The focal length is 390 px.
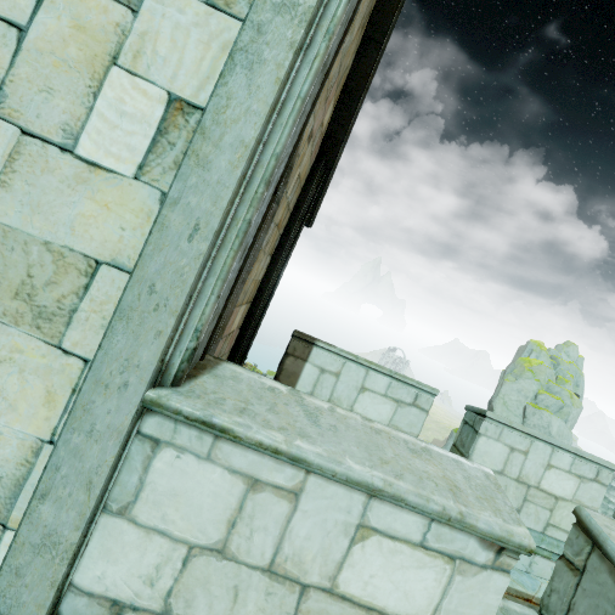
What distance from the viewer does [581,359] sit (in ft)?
183

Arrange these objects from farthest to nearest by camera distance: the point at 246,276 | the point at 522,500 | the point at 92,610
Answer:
1. the point at 522,500
2. the point at 246,276
3. the point at 92,610

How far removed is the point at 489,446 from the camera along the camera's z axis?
5.56 metres

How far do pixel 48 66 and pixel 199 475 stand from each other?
2.13m

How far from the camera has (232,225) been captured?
2.01m

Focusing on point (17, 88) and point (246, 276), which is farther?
point (246, 276)

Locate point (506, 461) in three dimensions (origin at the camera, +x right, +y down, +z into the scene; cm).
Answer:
(291, 223, 557)

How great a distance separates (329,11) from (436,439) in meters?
86.6

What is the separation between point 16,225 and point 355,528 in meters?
2.27

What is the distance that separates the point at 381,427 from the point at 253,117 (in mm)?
1999

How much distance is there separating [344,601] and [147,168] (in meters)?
2.44

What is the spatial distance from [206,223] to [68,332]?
86cm

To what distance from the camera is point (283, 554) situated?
209 centimetres

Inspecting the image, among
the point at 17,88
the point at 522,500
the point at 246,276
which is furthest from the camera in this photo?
the point at 522,500

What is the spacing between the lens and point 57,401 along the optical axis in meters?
2.04

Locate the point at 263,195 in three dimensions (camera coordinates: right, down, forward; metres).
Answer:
(-0.22, -0.59, 2.03)

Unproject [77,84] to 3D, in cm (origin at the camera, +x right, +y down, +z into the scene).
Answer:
(-110, -108, 192)

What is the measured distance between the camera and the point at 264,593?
2114 millimetres

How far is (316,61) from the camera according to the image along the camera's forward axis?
6.44ft

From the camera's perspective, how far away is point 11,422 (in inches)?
80.3

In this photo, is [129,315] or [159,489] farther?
[159,489]

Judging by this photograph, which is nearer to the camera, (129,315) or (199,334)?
(129,315)

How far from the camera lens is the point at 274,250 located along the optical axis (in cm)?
727
